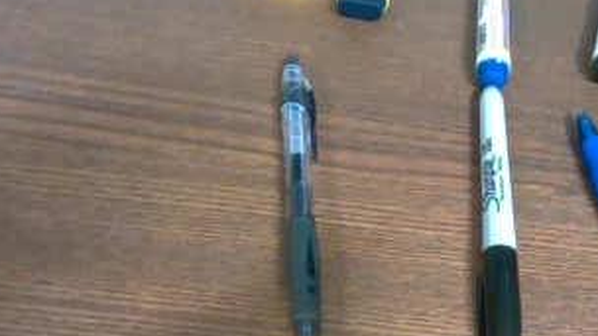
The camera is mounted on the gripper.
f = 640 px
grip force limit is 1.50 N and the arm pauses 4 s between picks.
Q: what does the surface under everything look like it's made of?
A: it looks like wood or a wood-grain finish.
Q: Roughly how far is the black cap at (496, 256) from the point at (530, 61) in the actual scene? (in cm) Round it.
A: 12 cm
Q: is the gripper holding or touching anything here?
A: nothing that can be seen
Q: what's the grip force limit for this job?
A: 1.50 N
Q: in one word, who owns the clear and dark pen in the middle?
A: unknown
